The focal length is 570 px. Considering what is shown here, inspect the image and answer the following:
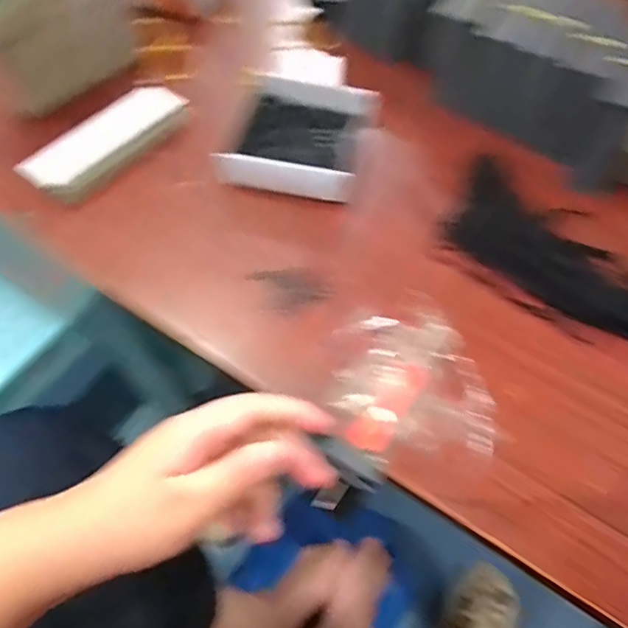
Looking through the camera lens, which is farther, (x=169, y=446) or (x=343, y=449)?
(x=343, y=449)

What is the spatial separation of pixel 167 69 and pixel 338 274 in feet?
0.914

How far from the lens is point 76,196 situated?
43.9cm

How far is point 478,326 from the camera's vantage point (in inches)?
15.56

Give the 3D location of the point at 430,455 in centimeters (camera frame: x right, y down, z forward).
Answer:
(7.1, 8.6, 34.4)

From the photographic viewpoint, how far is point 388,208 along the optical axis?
43.5 centimetres

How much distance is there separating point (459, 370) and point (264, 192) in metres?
0.200

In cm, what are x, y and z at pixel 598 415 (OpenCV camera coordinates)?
(18.0, 6.4, 35.7)

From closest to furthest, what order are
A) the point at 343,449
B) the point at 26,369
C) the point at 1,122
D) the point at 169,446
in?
1. the point at 169,446
2. the point at 343,449
3. the point at 1,122
4. the point at 26,369

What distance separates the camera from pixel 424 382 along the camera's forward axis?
0.367 metres

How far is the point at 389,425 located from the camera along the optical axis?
0.351 metres

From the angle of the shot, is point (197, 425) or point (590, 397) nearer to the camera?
point (197, 425)

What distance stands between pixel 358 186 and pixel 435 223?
0.067m

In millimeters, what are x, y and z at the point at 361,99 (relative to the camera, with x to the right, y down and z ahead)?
(40, -180, 476)

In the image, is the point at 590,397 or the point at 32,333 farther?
the point at 32,333

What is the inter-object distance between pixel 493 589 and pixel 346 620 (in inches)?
13.20

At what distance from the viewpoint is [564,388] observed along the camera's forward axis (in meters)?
0.370

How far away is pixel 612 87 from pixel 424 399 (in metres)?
0.290

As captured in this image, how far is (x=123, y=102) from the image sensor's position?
0.469 m

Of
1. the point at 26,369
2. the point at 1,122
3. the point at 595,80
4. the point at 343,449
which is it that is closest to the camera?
the point at 343,449

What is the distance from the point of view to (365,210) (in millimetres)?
435

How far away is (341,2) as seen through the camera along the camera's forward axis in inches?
21.64

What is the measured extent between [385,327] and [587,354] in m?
0.138
